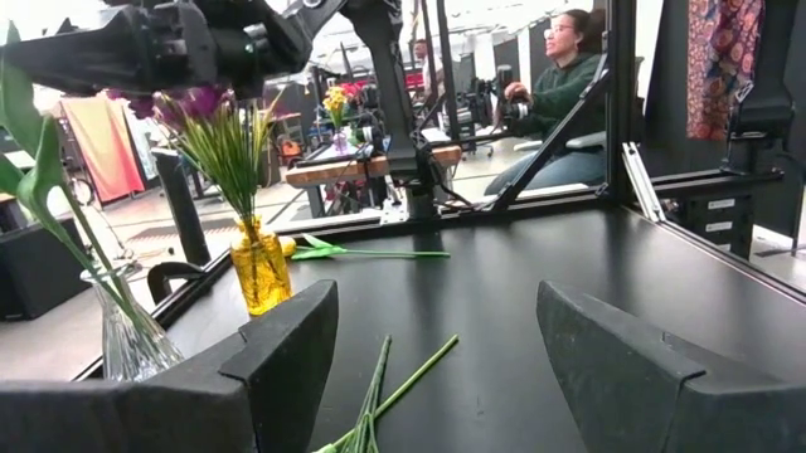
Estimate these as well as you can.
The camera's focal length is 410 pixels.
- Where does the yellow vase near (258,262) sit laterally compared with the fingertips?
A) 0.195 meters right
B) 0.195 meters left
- B
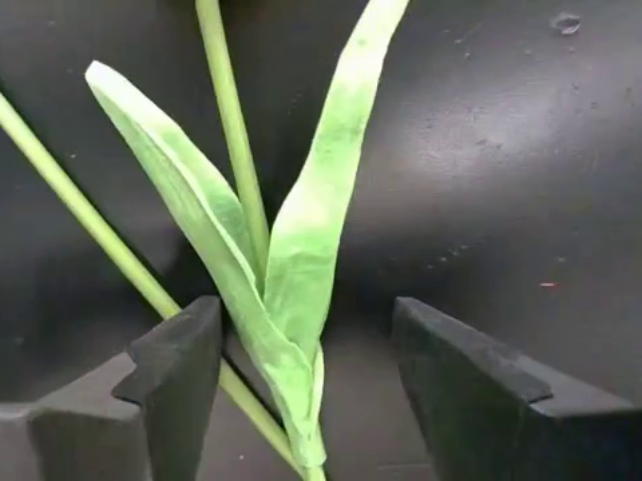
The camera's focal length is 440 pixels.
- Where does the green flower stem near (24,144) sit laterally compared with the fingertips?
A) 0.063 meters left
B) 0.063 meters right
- A
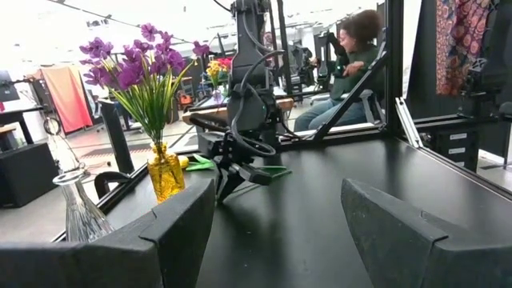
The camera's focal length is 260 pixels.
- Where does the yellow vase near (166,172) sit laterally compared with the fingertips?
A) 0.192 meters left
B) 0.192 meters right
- A
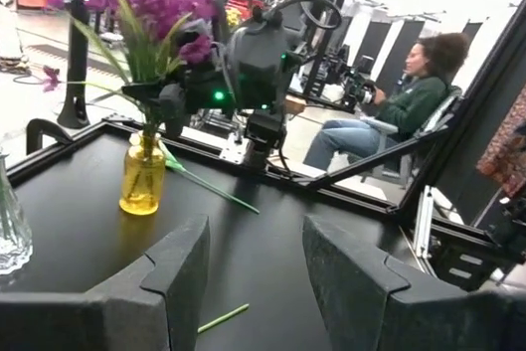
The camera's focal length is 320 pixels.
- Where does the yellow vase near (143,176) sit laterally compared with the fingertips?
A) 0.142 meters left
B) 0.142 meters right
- A
